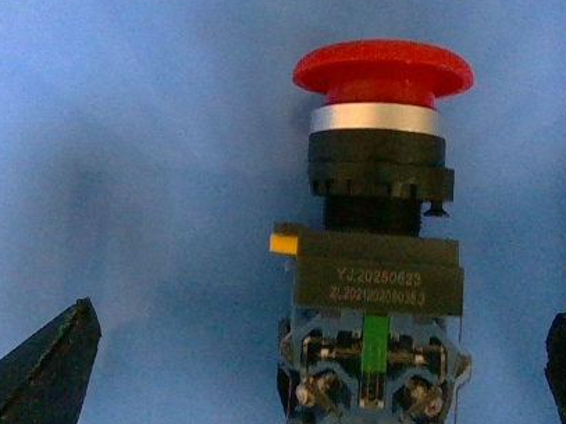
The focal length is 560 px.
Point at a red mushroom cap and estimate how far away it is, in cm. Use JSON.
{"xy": [381, 71], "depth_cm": 10.4}
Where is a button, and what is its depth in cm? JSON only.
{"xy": [376, 253], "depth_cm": 10.2}
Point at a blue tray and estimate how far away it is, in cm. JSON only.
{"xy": [27, 128], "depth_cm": 13.9}
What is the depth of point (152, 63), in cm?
14.2
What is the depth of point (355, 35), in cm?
14.4
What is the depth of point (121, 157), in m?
0.138
